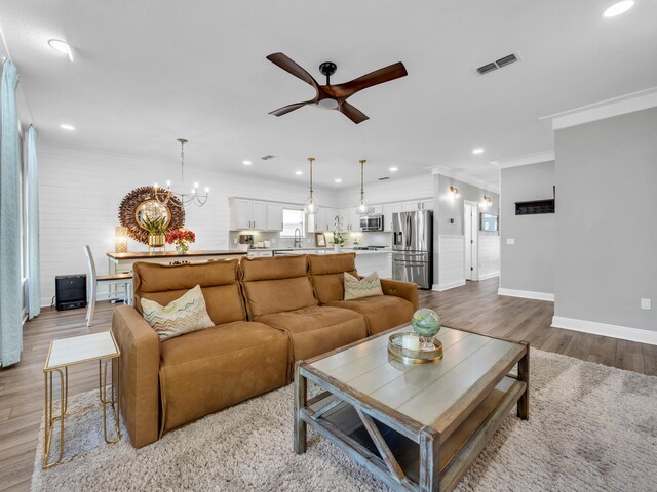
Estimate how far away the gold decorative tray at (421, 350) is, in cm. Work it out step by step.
Edges: (387, 346), (443, 349)
True size ≈ 33.3 cm
Size in the image = √((443 - 387)² + (349 - 346)²) = 56 px
Focal length ≈ 300 px
Distance = focal length · true size / size in the image = 300 · 33.3 / 56 = 178.4 cm
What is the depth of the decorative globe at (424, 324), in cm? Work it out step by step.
Edges: (411, 322), (441, 322)
True size ≈ 18.8 cm
Size in the image = 441 - 411 = 30 px
Distance = focal length · true size / size in the image = 300 · 18.8 / 30 = 188.0 cm
